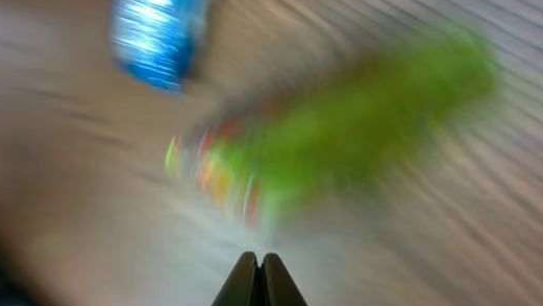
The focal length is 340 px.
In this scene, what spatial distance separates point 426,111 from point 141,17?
7.93 inches

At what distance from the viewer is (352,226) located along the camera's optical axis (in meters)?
0.230

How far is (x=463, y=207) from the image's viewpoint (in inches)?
8.06

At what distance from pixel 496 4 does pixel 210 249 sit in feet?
0.815

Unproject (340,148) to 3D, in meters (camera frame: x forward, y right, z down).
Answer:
(0.222, 0.044, -0.003)

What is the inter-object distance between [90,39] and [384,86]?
235mm

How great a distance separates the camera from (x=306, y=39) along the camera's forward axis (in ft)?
0.704

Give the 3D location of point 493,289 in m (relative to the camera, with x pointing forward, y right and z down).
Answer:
(0.209, 0.133, 0.082)

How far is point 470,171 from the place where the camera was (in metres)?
0.199

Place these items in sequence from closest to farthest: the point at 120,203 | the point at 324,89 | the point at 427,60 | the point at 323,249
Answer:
the point at 427,60
the point at 324,89
the point at 323,249
the point at 120,203

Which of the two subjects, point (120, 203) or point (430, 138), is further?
point (120, 203)

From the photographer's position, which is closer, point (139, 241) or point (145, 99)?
point (145, 99)

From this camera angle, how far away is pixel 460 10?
0.185m

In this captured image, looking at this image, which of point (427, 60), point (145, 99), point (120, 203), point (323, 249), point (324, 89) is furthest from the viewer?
point (120, 203)

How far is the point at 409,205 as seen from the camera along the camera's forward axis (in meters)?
0.215

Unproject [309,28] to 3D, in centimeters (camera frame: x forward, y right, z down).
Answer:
(21.3, 2.4, -7.8)

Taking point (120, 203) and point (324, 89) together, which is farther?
point (120, 203)

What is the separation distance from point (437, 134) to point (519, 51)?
5.8 centimetres

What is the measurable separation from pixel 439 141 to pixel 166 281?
246 millimetres

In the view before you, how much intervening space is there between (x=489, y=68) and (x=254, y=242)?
0.189 m

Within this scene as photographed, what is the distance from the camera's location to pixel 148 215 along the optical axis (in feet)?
0.950

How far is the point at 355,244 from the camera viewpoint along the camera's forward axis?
232 millimetres

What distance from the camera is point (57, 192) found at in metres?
0.325
